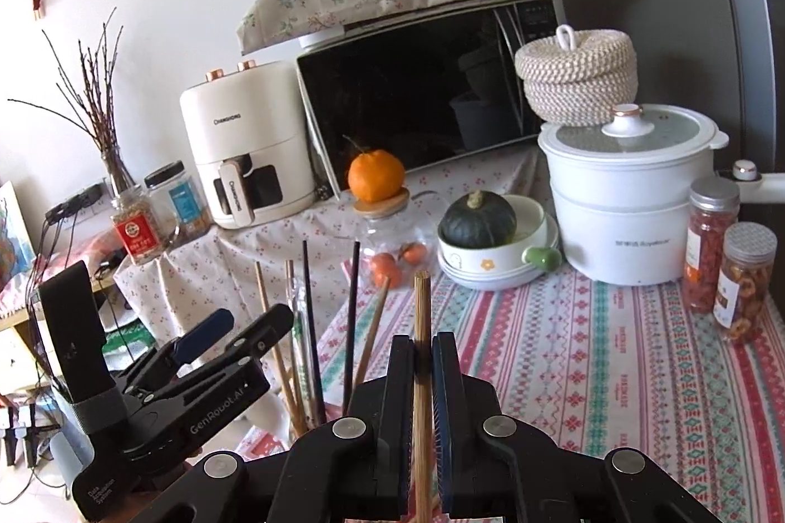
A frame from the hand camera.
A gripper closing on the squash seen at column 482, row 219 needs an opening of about 10.2 cm.
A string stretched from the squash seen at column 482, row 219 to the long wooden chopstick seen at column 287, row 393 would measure 33.7 cm.
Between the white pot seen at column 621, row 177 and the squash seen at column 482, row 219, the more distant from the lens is the squash.
